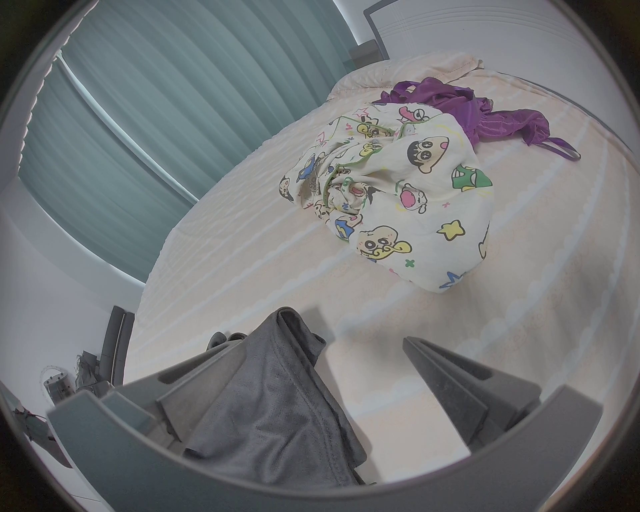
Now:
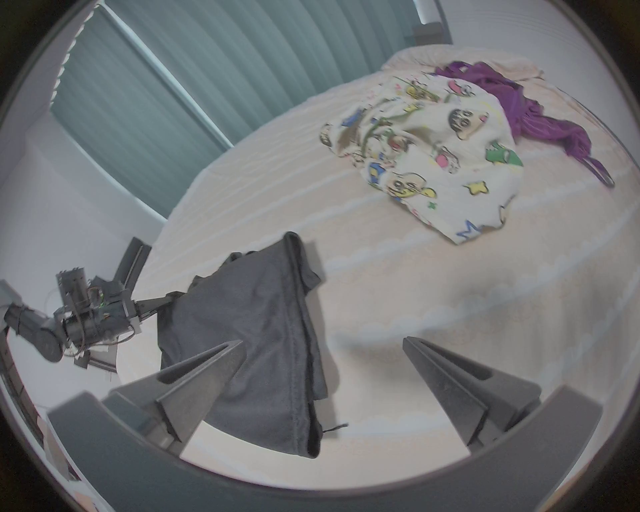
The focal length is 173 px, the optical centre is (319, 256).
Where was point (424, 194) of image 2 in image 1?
[399, 250]
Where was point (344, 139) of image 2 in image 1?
[304, 191]
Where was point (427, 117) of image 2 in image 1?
[385, 157]
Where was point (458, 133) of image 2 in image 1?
[420, 167]
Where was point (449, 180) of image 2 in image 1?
[420, 225]
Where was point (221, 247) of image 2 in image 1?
[203, 323]
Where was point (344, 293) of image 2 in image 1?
[340, 366]
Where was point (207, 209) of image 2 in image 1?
[182, 276]
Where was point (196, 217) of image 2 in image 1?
[172, 286]
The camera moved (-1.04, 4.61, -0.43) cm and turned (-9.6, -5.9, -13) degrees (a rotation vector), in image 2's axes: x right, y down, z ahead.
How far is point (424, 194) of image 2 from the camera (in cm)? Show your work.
Match in image 1: (399, 250)
Lens distortion: too large to triangulate
Depth by eye: about 13.9 cm
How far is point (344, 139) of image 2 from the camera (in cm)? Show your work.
Match in image 1: (304, 191)
Lens distortion: too large to triangulate
Depth by eye: about 25.2 cm
